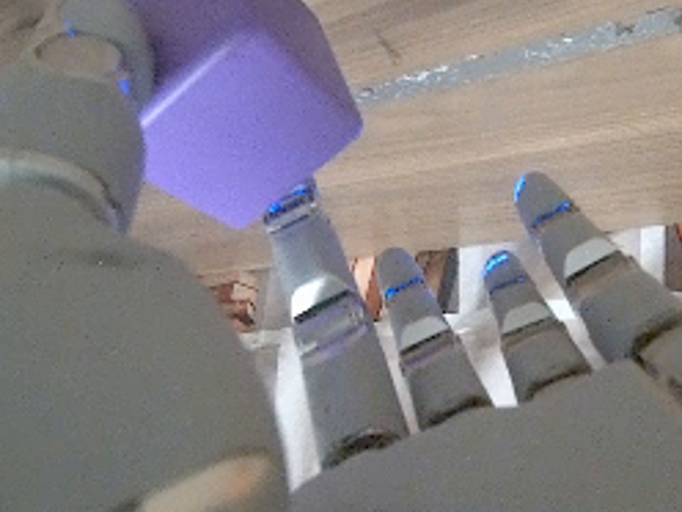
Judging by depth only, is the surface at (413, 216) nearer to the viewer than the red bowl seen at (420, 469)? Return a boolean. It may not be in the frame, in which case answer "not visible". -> not visible
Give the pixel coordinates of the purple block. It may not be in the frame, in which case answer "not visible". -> (235, 67)
